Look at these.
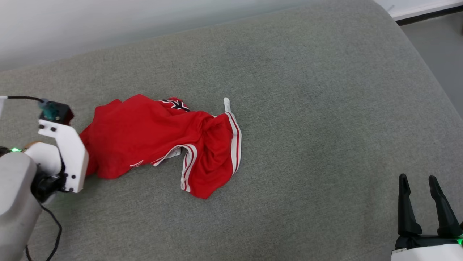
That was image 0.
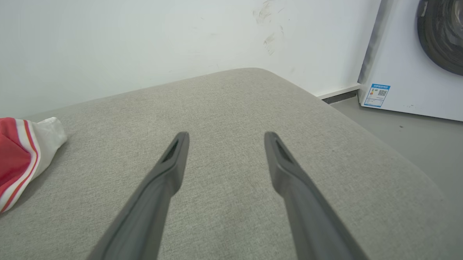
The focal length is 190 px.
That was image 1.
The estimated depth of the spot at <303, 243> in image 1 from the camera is 6.4 cm.
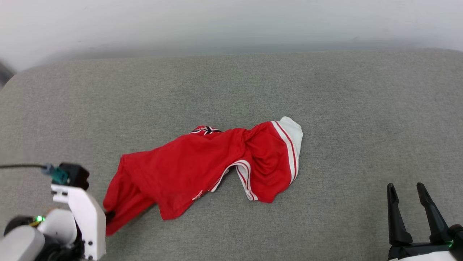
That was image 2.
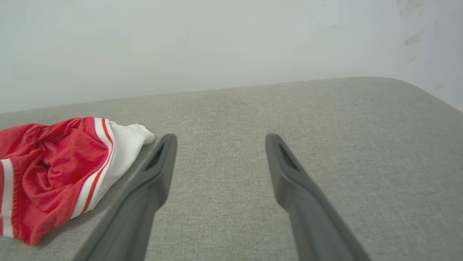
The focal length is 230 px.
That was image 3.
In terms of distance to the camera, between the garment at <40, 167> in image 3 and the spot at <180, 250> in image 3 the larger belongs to the garment at <40, 167> in image 3.
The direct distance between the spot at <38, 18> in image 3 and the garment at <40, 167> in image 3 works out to 53.3 cm.
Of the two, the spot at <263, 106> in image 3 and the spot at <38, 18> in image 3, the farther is the spot at <38, 18> in image 3.
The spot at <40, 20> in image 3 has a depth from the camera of 53.5 cm.
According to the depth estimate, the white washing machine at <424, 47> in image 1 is 66.1 cm from the camera.
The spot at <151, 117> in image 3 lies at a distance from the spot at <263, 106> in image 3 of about 18.6 cm.
